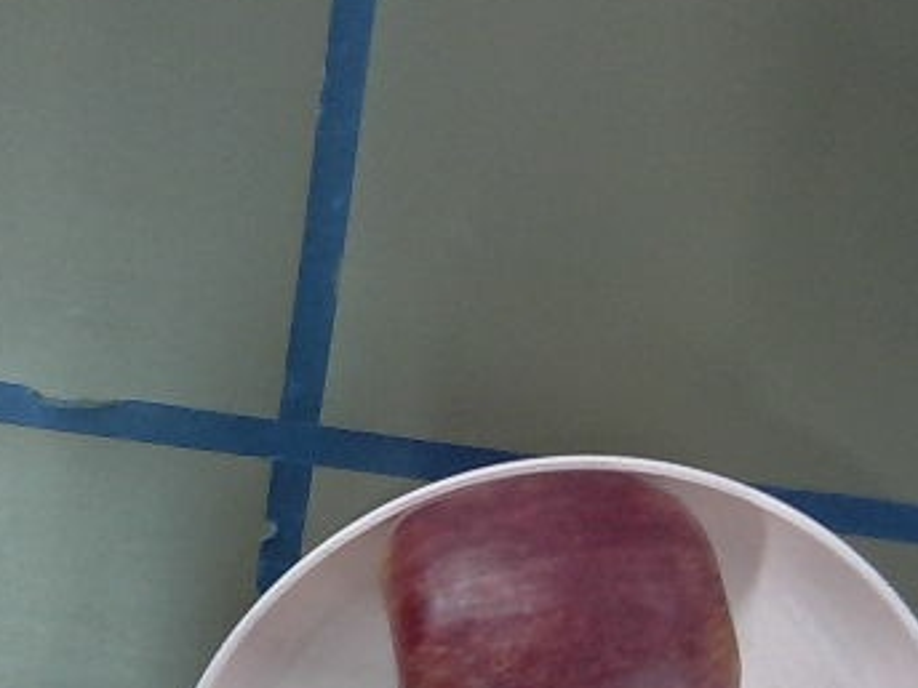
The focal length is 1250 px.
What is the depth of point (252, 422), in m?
0.30
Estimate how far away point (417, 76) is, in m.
0.29
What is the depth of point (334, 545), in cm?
27.6
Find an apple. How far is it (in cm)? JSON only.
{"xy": [567, 652], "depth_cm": 22.7}
